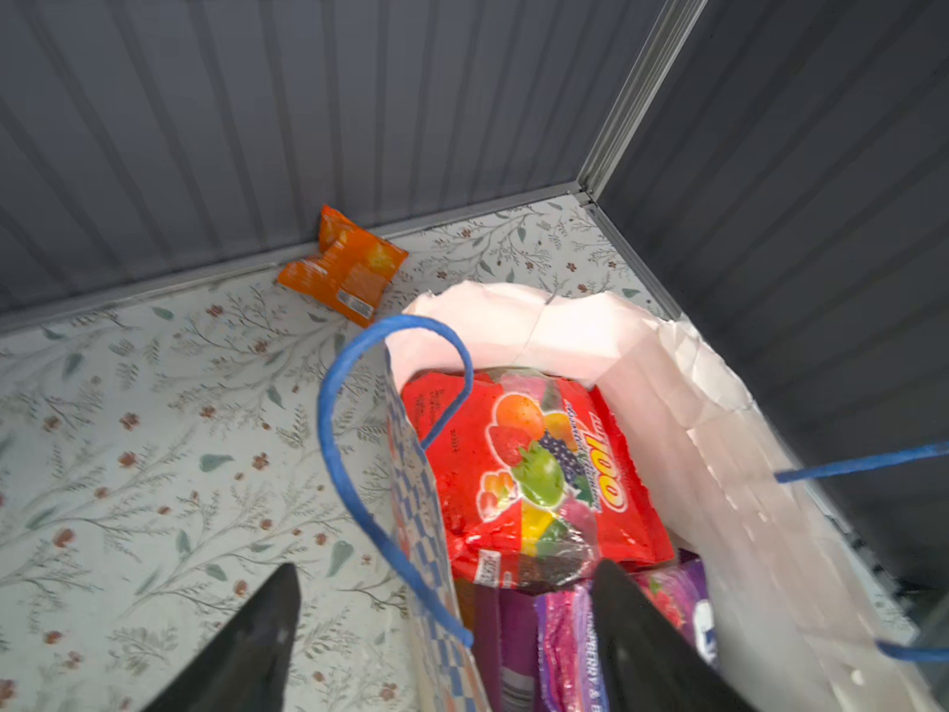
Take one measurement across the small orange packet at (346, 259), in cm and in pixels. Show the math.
Actual span ≈ 11.3 cm
Endpoints: (321, 303), (365, 229)
Apparent span = sqrt((365 - 321)^2 + (303 - 229)^2) = 86 px
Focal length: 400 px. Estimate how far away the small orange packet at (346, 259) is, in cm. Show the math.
Depth = focal length * actual span / apparent span = 400 * 11.3 / 86 = 52.6 cm
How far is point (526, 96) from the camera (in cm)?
56.6
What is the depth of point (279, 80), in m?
0.409
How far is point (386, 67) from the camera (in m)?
0.447
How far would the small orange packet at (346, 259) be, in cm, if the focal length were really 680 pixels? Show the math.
Depth = focal length * actual span / apparent span = 680 * 11.3 / 86 = 89.3 cm
